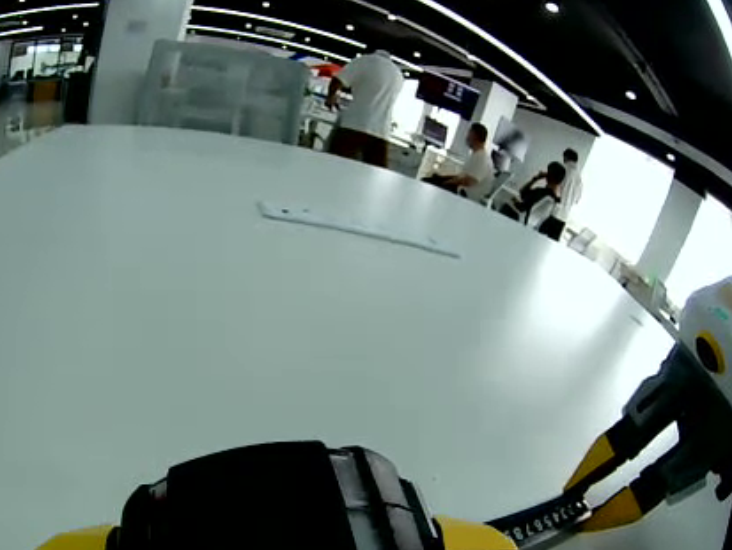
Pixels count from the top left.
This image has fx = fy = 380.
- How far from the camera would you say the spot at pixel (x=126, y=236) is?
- 275 millimetres or so.
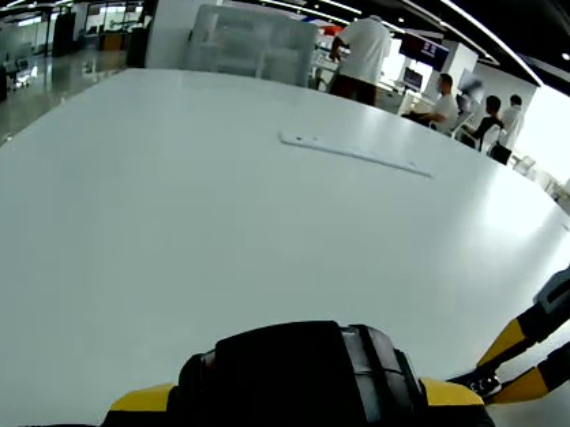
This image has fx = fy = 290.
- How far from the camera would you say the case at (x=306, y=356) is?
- 67 millimetres or so.
